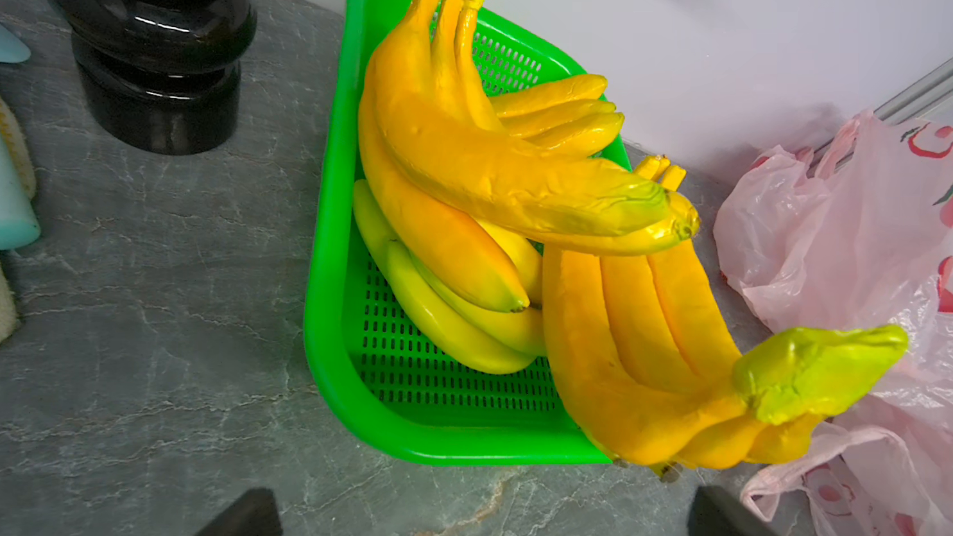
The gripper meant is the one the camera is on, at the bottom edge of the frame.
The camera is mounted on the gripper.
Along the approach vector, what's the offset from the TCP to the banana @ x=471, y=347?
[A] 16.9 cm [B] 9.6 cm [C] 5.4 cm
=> [A] 16.9 cm
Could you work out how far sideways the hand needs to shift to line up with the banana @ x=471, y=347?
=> Left: 0.2 cm
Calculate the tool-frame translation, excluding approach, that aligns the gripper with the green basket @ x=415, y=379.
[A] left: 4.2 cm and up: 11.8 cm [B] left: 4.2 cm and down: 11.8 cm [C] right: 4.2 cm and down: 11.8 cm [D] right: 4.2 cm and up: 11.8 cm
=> [B] left: 4.2 cm and down: 11.8 cm
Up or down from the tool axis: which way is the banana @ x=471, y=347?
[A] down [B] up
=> [A] down
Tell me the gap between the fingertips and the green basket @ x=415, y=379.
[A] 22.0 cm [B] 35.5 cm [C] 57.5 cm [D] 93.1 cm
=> [A] 22.0 cm
